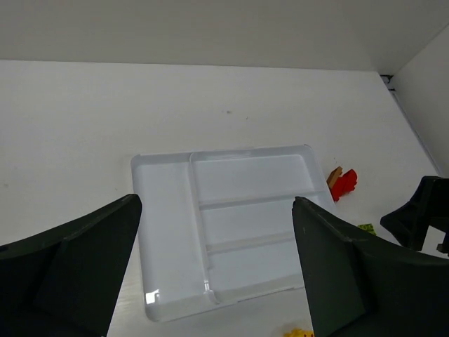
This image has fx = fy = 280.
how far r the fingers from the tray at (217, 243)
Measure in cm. About 34.6 centimeters
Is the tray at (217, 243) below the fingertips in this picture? Yes
